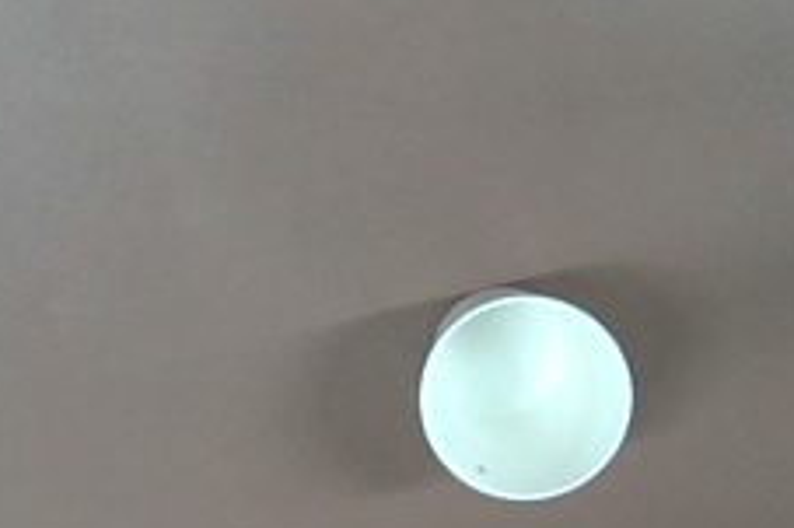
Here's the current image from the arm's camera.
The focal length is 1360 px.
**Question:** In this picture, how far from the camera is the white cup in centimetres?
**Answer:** 55.0cm.

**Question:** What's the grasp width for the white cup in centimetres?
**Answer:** 7.9cm.

